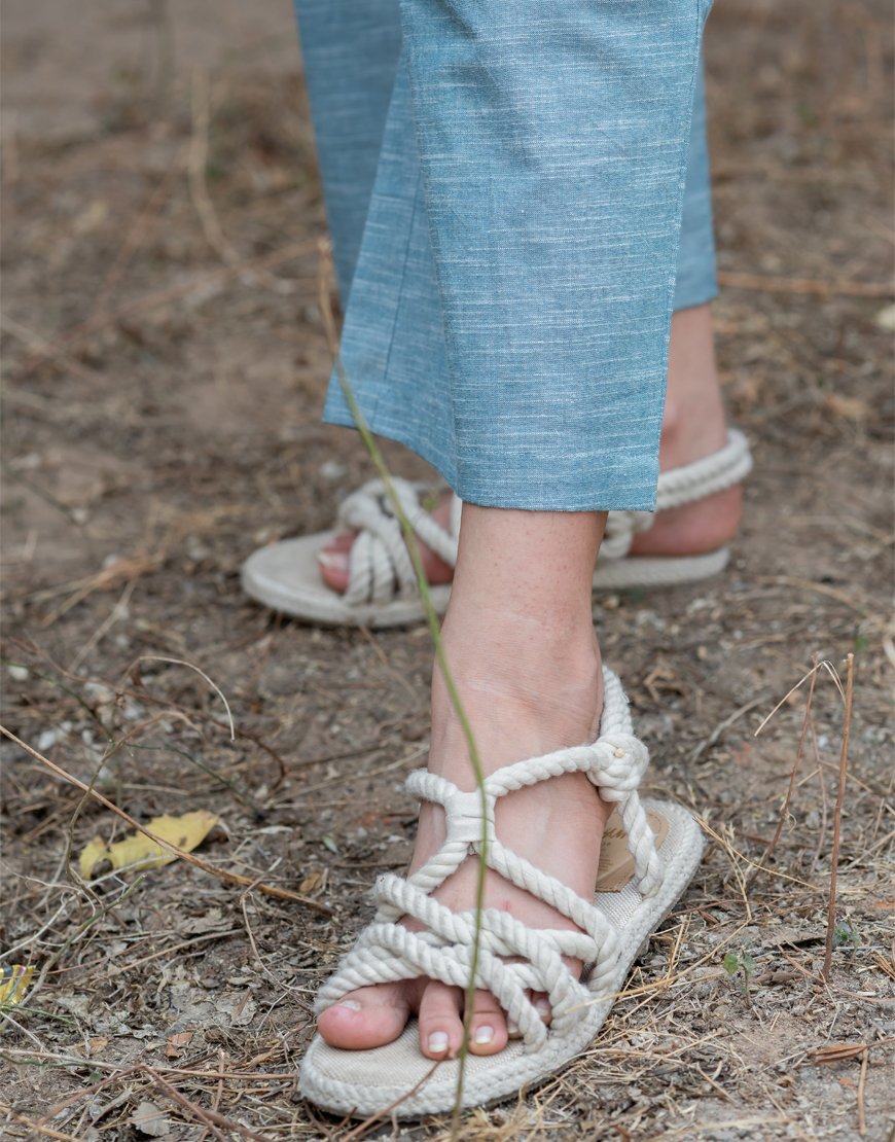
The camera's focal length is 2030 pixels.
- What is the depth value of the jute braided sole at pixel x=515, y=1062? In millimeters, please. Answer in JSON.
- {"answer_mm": 768}
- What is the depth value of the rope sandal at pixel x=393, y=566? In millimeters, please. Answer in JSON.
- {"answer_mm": 1122}
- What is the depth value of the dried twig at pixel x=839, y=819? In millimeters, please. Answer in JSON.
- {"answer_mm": 855}
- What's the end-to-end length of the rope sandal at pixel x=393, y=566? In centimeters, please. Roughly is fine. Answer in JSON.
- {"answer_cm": 29}
